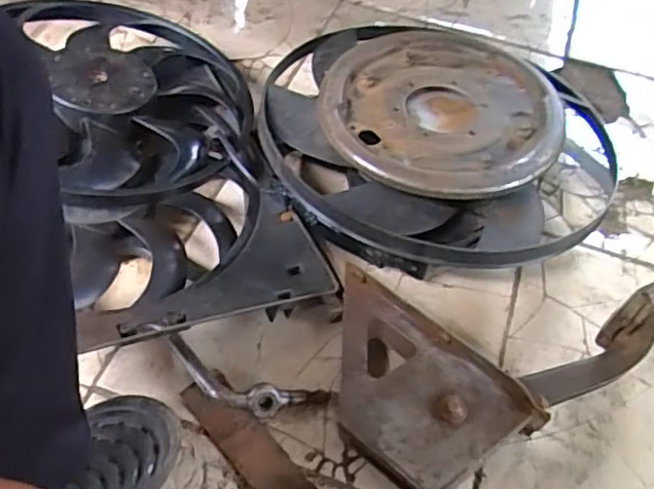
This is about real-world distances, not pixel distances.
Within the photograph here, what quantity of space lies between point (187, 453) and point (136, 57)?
49.5cm

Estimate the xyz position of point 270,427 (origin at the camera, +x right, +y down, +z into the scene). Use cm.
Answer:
(-5.7, 18.5, 63.6)

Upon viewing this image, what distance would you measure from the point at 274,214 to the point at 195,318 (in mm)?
178

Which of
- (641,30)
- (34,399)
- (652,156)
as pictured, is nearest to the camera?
(34,399)

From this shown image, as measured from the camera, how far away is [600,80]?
94.1cm

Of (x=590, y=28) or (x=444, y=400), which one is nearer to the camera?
(x=444, y=400)

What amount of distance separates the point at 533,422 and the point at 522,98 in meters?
0.381

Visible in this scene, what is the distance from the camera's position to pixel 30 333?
41.2 centimetres

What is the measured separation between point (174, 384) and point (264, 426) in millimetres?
106

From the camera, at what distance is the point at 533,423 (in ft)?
1.985

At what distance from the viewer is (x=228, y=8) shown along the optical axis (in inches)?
39.53

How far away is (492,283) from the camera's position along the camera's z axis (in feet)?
2.448

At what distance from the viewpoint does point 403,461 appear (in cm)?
57.1

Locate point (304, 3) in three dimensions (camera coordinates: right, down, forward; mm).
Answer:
(-36, -392, 1025)

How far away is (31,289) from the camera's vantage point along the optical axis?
39.6 cm

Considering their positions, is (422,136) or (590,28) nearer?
(422,136)

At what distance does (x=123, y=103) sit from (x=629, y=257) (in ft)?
2.075

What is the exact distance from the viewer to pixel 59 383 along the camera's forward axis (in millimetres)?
474

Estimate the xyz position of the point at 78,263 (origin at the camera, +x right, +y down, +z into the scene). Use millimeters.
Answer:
(-252, 19, 639)

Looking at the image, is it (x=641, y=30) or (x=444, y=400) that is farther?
(x=641, y=30)

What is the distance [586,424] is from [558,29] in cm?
76.1

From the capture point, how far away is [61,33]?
850 mm

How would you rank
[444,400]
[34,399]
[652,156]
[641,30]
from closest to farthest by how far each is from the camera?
[34,399] < [444,400] < [652,156] < [641,30]
